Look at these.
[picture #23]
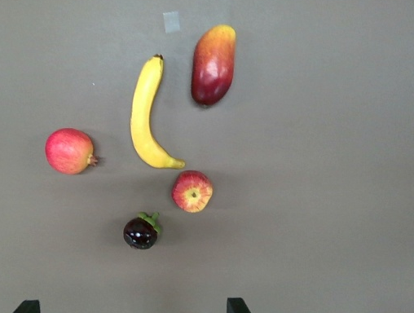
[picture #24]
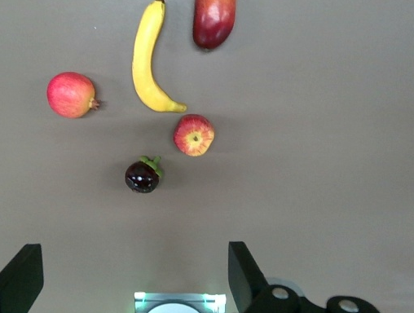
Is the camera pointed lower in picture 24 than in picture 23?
yes
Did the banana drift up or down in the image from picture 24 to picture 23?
down
